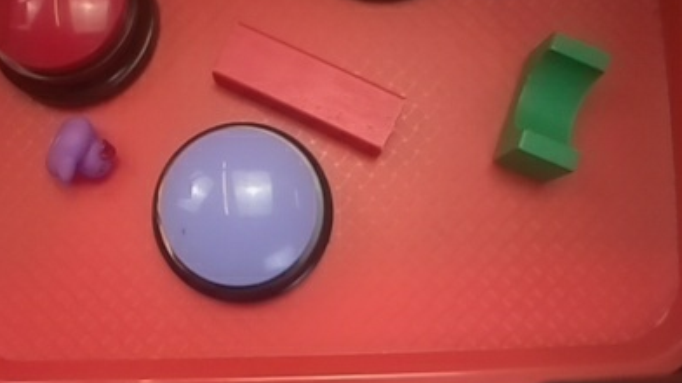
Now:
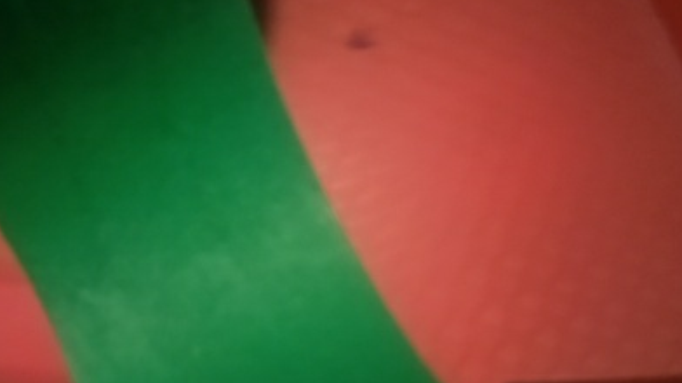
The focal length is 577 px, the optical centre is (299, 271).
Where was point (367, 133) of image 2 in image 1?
[482, 41]
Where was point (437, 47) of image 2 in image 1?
[536, 10]
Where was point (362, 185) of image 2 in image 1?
[470, 67]
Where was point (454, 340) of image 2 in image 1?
[489, 162]
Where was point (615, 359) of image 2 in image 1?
[568, 204]
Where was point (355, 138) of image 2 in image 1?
[475, 42]
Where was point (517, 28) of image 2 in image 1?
[583, 16]
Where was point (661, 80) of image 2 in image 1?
[652, 72]
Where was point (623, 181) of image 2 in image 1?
[608, 116]
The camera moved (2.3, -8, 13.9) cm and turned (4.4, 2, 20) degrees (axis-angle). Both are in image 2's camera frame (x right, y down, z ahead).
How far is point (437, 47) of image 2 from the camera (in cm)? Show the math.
Match in image 1: (536, 10)
Lens distortion: too large to triangulate
Estimated depth ~ 16.8 cm
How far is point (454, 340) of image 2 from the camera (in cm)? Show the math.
Match in image 1: (489, 162)
Lens distortion: small
Corrected for the turn = (489, 162) rotated by (-4.4, -2, -20) degrees = (425, 154)
Shift in y = 154 - 340 = -186 px
Pixels from centre = 154 - 271 = -117 px
Depth = (focal length * move down - pixels from centre * move ahead) / shift = (577 * (-8) - (-117) * 13.9) / (-186) = (-4616 - (-1626.3)) / (-186) = -2989.7 / (-186) = 16.1 cm
